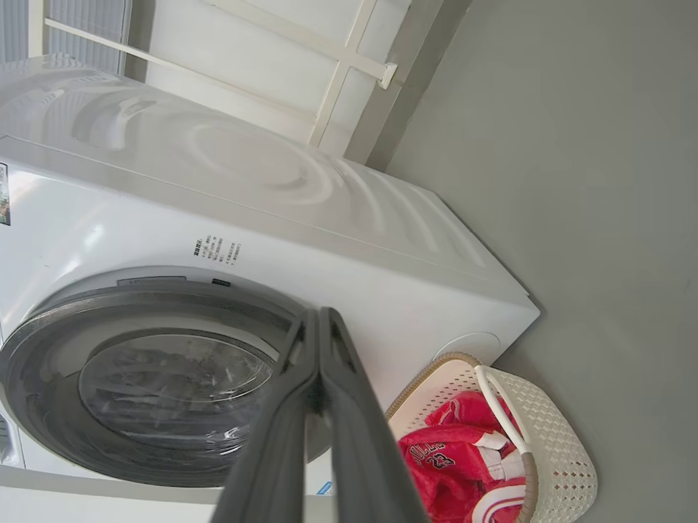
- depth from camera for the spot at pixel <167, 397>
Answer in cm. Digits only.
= 50.7
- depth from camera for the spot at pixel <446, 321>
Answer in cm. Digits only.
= 51.4
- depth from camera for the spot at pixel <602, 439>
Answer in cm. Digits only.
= 46.4
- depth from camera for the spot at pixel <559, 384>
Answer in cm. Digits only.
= 54.0
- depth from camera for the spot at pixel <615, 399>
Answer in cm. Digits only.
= 46.8
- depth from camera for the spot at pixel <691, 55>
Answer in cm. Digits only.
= 50.5
